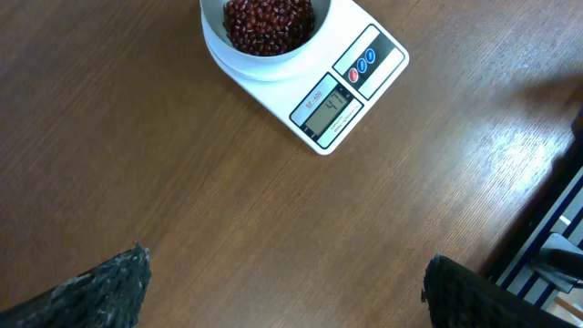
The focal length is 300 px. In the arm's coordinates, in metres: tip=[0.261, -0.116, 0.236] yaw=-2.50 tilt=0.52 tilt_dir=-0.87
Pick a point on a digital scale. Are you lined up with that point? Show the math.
Digital scale: pixel (351, 87)
Where the gripper would land: (298, 207)
Gap right in the image ≈ 0.058 m
Gap up in the image ≈ 0.136 m
Image right, in the arm's axes = (cos(yaw), sin(yaw)) = (cos(-2.50), sin(-2.50)) = (-0.801, -0.598)
Image up, in the arm's axes = (-sin(yaw), cos(yaw)) = (0.598, -0.801)
Move = gap right × image right + gap up × image up = 0.058 × (-0.801, -0.598) + 0.136 × (0.598, -0.801) = (0.035, -0.144) m
Goal = tip + move = (0.261, -0.116) + (0.035, -0.144) = (0.296, -0.260) m
Length of the move = √(0.035² + (-0.144)²) = 0.148 m
Lined up (within 0.02 m)? 0.148 ≥ 0.02, so no
